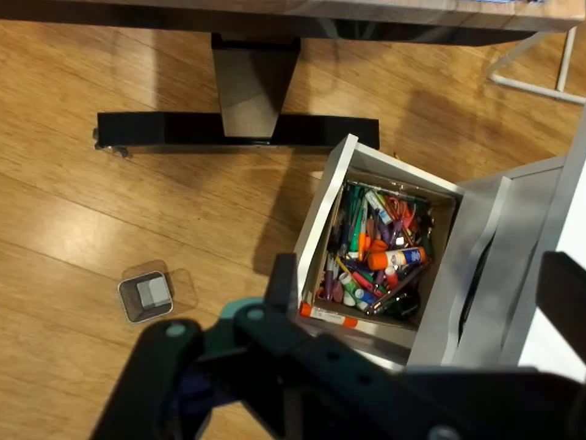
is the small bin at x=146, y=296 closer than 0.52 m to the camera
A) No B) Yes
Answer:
A) No
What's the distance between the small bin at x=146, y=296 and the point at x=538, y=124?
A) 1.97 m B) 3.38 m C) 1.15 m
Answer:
C) 1.15 m
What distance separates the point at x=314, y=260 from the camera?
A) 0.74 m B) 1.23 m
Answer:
A) 0.74 m
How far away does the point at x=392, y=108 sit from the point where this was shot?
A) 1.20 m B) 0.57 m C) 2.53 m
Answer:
A) 1.20 m
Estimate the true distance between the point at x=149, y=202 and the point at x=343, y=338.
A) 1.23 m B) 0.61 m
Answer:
B) 0.61 m
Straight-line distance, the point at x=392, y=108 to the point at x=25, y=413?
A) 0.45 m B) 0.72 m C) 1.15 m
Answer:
C) 1.15 m
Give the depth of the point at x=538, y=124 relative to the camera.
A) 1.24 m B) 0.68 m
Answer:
A) 1.24 m
